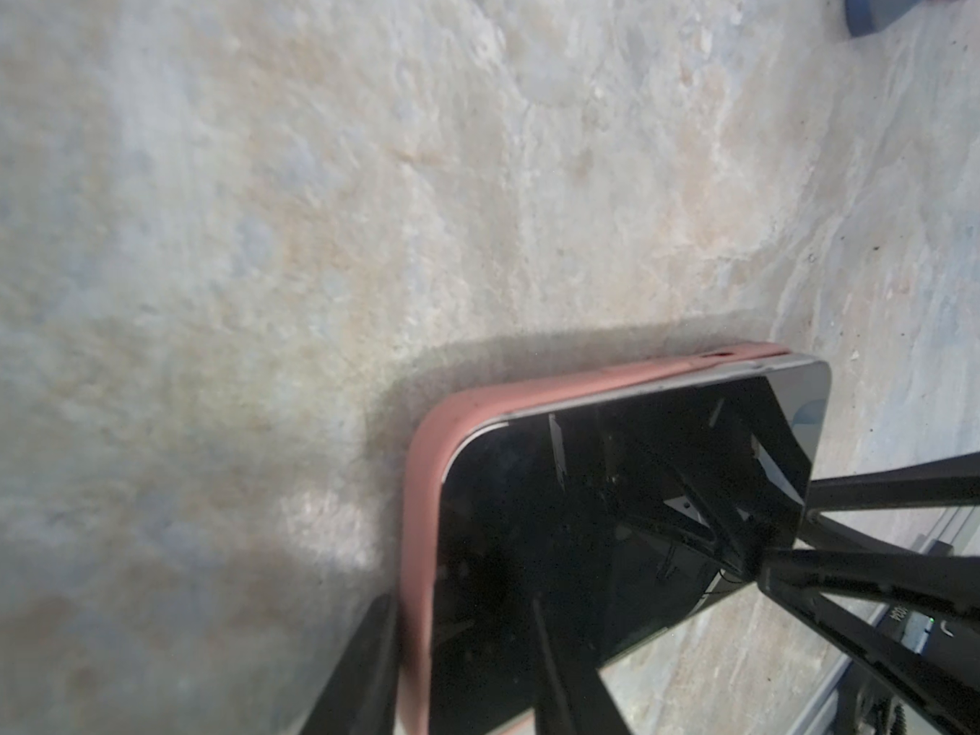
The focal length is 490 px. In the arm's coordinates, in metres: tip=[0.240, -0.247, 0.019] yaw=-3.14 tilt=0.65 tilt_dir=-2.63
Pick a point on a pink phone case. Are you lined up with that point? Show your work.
Pink phone case: pixel (418, 575)
Going straight down, the gripper lands at: (461, 624)
Offset right in the picture ≈ -0.010 m
Offset up in the picture ≈ 0.013 m
Picture right, in the arm's axes = (cos(yaw), sin(yaw)) = (cos(-3.14), sin(-3.14)) = (-1.000, -0.002)
Picture up, in the arm's axes = (-sin(yaw), cos(yaw)) = (0.002, -1.000)
Move = offset right * picture right + offset up * picture up = -0.010 * (-1.000, -0.002) + 0.013 * (0.002, -1.000) = (0.010, -0.013) m
Goal = tip + move = (0.240, -0.247) + (0.010, -0.013) = (0.250, -0.260) m
Length of the move = sqrt(0.010^2 + (-0.013)^2) = 0.016 m
Lined up (within 0.02 m)? 0.016 < 0.02, so yes
